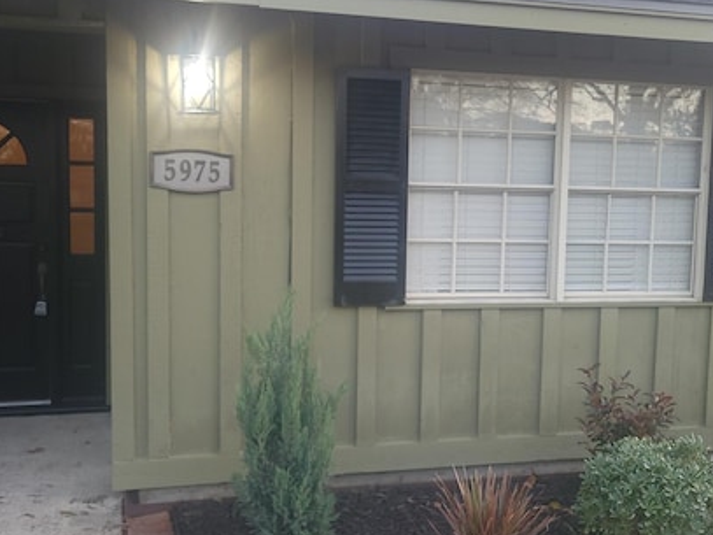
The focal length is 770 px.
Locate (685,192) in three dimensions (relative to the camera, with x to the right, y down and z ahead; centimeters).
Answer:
(185, -42, 434)

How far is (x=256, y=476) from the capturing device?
315 centimetres

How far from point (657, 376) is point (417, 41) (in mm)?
2281

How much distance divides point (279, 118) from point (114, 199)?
34.4 inches

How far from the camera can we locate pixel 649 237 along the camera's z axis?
4335mm

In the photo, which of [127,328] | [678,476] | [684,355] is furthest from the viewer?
[684,355]

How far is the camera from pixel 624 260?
14.2 ft

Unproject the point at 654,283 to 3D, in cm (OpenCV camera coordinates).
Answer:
(169, 9, 438)

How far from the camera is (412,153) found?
4.00 m

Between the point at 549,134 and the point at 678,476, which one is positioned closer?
the point at 678,476

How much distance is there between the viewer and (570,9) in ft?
11.8

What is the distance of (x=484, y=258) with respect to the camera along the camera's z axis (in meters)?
4.16

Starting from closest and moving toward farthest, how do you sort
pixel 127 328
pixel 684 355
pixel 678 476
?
pixel 678 476
pixel 127 328
pixel 684 355

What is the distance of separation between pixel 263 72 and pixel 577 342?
2.20m

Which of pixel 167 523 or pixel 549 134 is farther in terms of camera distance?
pixel 549 134

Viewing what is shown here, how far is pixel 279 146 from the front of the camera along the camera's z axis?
12.4 ft

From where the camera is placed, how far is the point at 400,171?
3.87m

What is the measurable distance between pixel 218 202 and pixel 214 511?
1.47 metres

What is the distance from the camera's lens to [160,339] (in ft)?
12.2

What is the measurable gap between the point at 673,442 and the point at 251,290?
6.78 ft

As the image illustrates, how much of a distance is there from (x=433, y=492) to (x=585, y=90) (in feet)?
7.51

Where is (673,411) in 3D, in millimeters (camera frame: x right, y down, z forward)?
(1740, 789, 4224)
